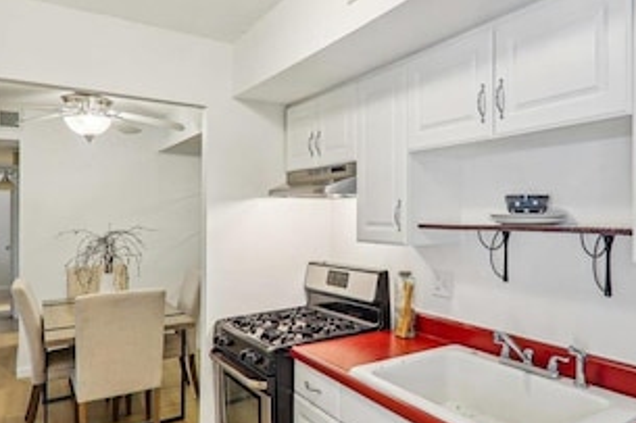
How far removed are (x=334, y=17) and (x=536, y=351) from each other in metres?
1.48

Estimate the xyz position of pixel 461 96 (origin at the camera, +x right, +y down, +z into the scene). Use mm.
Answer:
(537, -417, 1817)

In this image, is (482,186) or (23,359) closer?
(482,186)

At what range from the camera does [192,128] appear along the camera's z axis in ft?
15.5

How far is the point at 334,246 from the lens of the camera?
3.17 meters

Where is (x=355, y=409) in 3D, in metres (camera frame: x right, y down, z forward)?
(0.15, 0.70, 1.78)

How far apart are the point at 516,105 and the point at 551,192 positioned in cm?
40

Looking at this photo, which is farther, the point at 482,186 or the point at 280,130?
the point at 280,130

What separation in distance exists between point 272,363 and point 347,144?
42.5 inches

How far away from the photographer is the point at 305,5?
7.29 ft

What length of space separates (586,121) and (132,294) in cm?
280

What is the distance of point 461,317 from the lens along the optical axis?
85.7 inches

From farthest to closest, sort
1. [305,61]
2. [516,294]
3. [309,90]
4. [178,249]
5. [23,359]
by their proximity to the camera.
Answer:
[178,249] → [23,359] → [309,90] → [305,61] → [516,294]

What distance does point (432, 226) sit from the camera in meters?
2.06

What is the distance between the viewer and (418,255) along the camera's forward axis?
2.43m

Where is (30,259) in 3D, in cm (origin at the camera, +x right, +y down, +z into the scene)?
(-266, 47, 533)

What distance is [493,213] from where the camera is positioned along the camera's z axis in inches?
78.6

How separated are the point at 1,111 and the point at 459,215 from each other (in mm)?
4388

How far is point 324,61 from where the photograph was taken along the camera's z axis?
227 centimetres

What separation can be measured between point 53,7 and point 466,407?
2599 millimetres

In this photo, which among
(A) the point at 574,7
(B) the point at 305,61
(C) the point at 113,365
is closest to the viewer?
(A) the point at 574,7

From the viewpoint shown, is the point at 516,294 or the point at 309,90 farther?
the point at 309,90

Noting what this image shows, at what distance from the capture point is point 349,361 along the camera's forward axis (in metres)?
1.97
